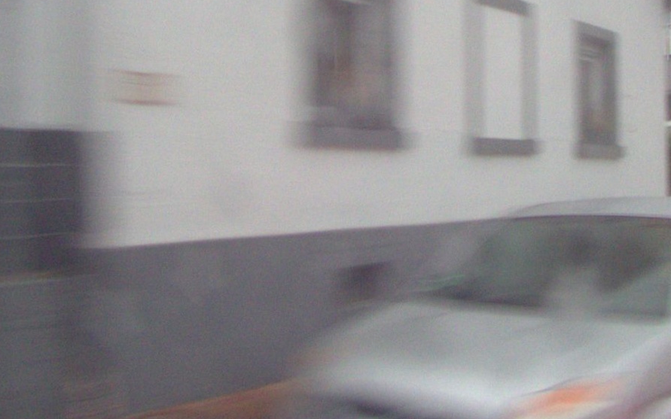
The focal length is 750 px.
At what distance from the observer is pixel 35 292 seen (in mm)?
4346

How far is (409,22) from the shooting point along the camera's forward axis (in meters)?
6.84

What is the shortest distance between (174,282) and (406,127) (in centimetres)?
272

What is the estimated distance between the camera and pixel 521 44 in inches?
323

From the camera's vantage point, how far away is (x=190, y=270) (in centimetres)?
512

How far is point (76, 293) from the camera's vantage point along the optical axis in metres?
4.86

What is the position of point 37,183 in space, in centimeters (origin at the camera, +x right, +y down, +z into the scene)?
(-173, -15, 441)

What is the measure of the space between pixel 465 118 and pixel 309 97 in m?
2.15

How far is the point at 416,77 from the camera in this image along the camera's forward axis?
22.7 feet

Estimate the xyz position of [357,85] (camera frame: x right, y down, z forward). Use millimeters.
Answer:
(195, -1029, 6397)

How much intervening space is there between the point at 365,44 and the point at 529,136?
2.52 m

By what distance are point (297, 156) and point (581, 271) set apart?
2.41 metres

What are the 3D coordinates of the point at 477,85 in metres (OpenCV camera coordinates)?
(1.46, -1.22, 7.57)

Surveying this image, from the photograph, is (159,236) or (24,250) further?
(159,236)

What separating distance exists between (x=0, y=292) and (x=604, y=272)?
3.48m

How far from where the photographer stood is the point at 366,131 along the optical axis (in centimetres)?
637

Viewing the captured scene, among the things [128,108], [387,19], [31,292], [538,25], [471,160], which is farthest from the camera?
[538,25]

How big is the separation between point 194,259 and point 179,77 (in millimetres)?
1205

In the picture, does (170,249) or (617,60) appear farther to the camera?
(617,60)

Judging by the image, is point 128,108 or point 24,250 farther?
point 128,108

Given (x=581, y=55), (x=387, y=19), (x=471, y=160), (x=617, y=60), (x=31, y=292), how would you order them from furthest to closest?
(x=617, y=60)
(x=581, y=55)
(x=471, y=160)
(x=387, y=19)
(x=31, y=292)

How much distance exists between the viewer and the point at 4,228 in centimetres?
412

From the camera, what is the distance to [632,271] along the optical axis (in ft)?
17.2
